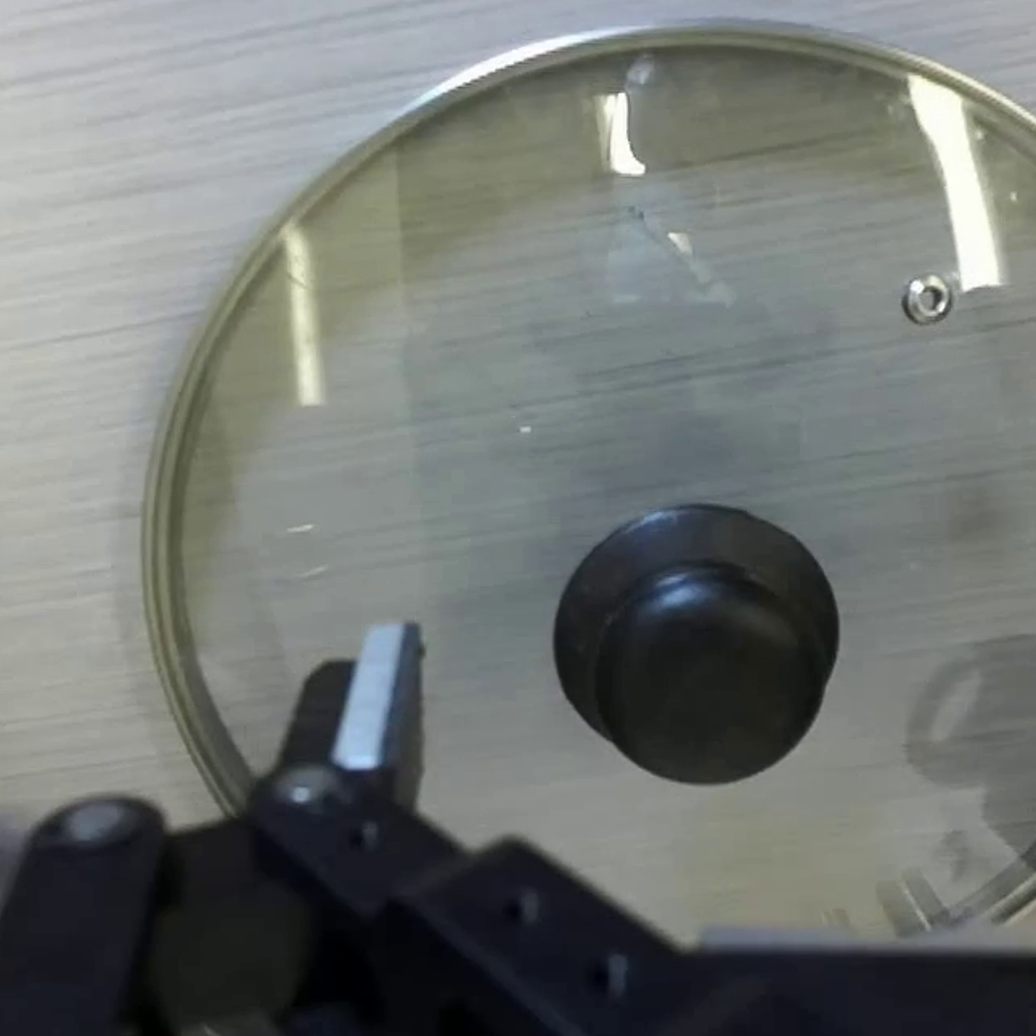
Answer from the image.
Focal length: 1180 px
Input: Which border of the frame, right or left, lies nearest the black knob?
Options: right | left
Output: right
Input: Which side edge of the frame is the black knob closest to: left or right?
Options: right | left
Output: right
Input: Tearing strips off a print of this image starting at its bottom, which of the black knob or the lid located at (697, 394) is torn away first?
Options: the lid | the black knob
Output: the black knob
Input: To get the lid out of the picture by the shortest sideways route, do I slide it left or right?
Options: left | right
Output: right
